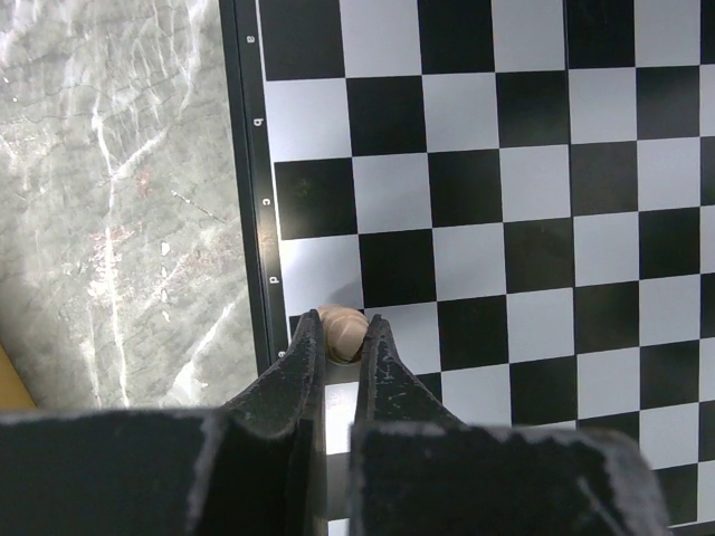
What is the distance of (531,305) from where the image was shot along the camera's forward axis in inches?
8.35

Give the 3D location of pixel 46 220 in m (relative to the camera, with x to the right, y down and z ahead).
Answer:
(-0.130, -0.020, 0.205)

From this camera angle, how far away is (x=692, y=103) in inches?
8.27

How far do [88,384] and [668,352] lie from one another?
0.265 meters

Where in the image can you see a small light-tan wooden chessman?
(346, 336)

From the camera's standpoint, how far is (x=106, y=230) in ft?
0.681

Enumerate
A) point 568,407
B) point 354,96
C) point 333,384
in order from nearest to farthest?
1. point 333,384
2. point 354,96
3. point 568,407

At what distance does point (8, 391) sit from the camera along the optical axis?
20.0cm

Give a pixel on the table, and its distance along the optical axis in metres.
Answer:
(69,168), 0.203 metres

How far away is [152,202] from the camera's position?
208 mm

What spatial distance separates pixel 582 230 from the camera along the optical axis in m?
0.211

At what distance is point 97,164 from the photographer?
20.4 centimetres

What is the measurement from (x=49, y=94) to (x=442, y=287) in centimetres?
18.1

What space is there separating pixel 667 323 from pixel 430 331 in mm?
114

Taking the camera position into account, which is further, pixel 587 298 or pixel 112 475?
pixel 587 298

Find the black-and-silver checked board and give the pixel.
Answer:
(572, 223)

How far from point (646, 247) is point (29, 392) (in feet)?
0.922

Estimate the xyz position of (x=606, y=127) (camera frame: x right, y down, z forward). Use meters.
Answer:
(0.109, -0.062, 0.207)

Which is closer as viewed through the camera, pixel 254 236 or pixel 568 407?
pixel 254 236

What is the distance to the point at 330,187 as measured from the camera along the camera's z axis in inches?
7.81
